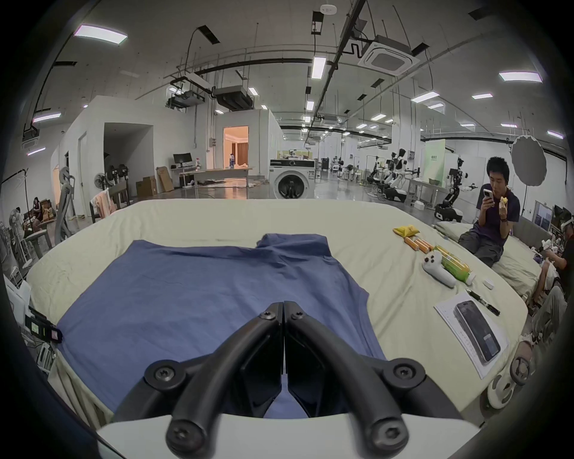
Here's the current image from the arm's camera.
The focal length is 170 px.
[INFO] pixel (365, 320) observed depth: 241 mm
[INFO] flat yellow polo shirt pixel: not in frame
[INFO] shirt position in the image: (218, 294)
